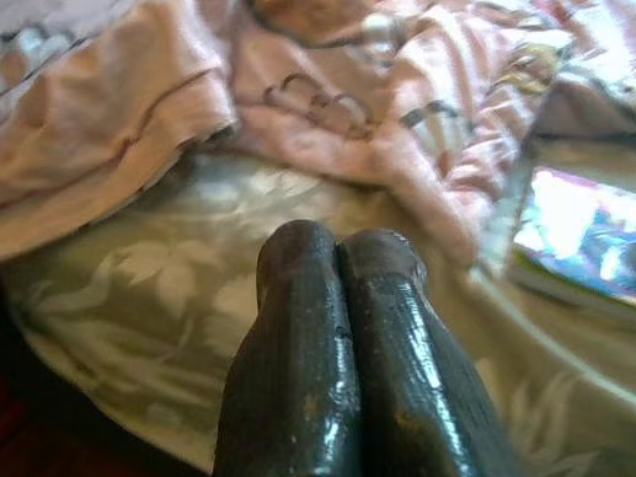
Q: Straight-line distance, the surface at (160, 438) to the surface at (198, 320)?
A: approx. 18.2 centimetres
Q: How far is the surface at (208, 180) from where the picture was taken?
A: approx. 40.0 centimetres
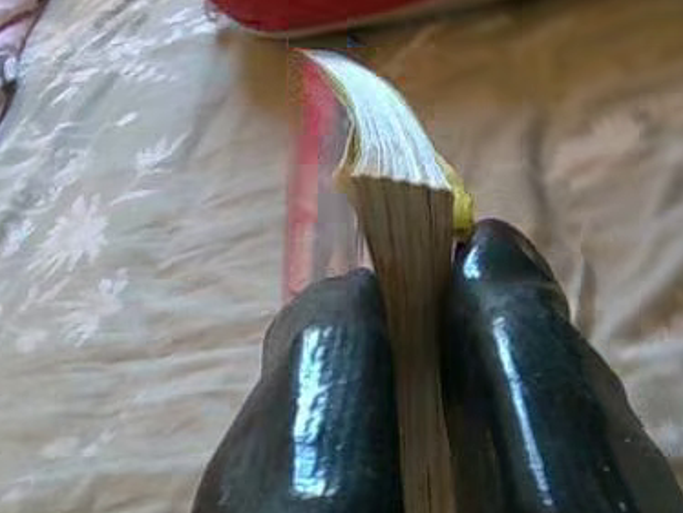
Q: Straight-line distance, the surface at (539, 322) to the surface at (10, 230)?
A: approx. 68.8 centimetres
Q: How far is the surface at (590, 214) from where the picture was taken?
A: approx. 42.1 centimetres
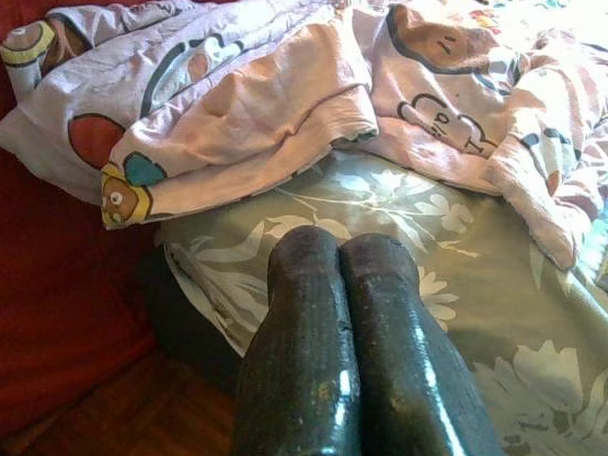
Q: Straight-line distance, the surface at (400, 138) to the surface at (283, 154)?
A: approx. 12.6 centimetres
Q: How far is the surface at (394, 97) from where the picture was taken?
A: approx. 47.5 centimetres
